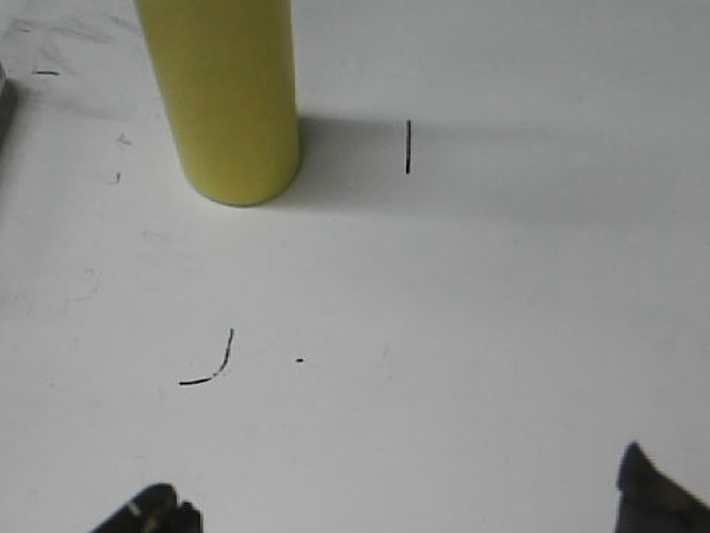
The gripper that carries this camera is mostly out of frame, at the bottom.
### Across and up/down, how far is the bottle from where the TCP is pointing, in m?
0.072 left and 0.075 up

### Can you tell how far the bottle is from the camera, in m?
0.289

